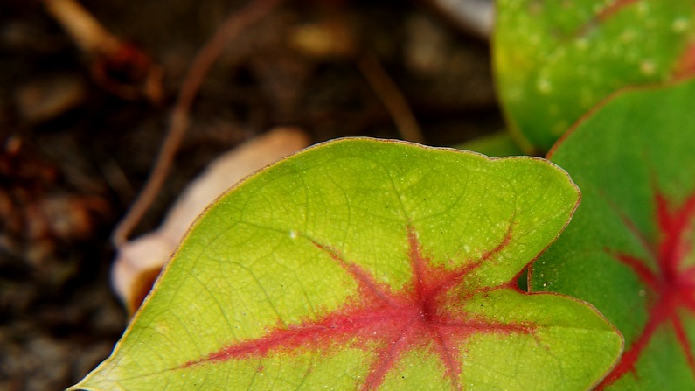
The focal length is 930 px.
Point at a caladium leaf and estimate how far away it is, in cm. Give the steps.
Pixel: (364, 318)
Edges: (77, 386), (587, 305)
Span in the image = sqrt((587 - 77)^2 + (386 - 305)^2) = 516 px
True span: about 5.2 cm
Depth = focal length * true span / span in the image = 930 * 5.2 / 516 = 9.4 cm
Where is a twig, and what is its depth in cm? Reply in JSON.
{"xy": [191, 95], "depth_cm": 14.6}
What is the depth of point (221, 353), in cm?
9.2
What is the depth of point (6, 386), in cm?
11.9
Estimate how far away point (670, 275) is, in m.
0.116
